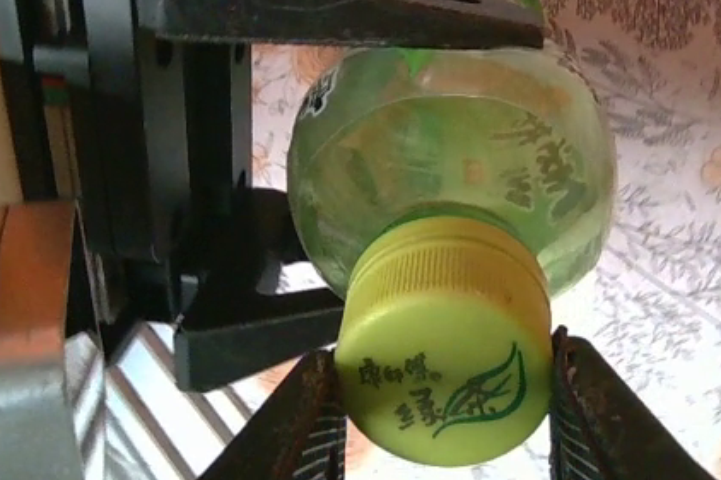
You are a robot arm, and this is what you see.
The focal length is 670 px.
Would placing the yellow-green cap at pixel (443, 356) require more free space than placing the bottle at pixel (453, 171)?
No.
Suppose the length of the yellow-green cap at pixel (443, 356) minus the length of the bottle at pixel (453, 171) came out above zero. Must something have gone wrong?
Yes.
